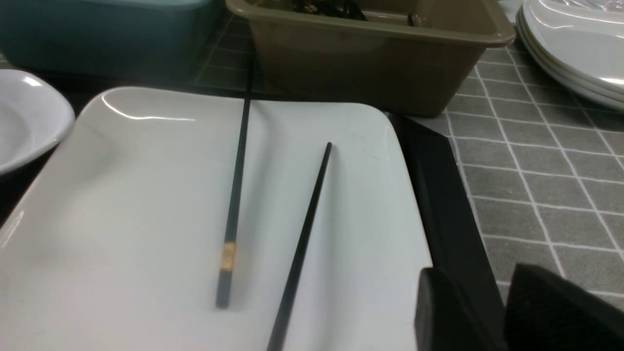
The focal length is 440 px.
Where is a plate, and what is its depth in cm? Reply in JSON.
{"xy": [111, 233], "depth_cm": 26.3}
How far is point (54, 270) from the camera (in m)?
0.24
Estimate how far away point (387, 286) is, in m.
0.25
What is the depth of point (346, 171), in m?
0.32
